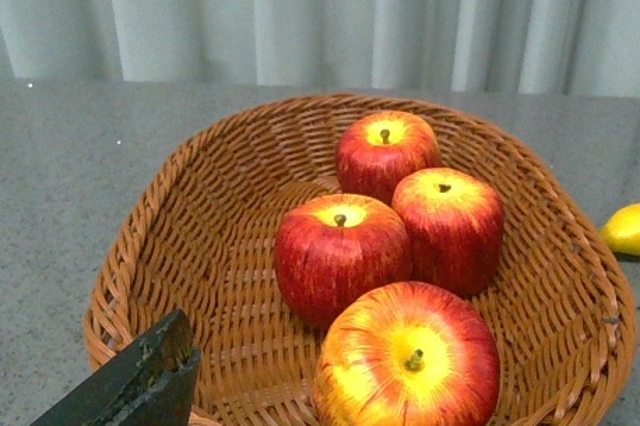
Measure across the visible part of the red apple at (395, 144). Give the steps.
True size ≈ 7.2 cm
Edge pixels: (341, 186), (427, 121)
Size in the image = √((427 − 341)² + (186 − 121)²) = 108 px
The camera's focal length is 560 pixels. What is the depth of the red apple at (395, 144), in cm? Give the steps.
Distance from the camera = focal length × true size ÷ size in the image = 560 × 7.2 ÷ 108 = 37.3 cm
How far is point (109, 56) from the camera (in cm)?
71.2
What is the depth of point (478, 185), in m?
0.318
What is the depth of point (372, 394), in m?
0.188
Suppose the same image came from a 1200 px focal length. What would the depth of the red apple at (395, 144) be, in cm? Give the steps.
Distance from the camera = focal length × true size ÷ size in the image = 1200 × 7.2 ÷ 108 = 80.0 cm
